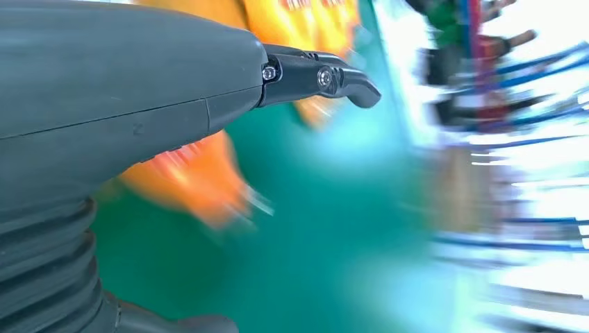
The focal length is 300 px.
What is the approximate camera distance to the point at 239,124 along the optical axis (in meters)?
0.348

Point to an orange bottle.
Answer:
[194,176]

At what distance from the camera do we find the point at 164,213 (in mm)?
266
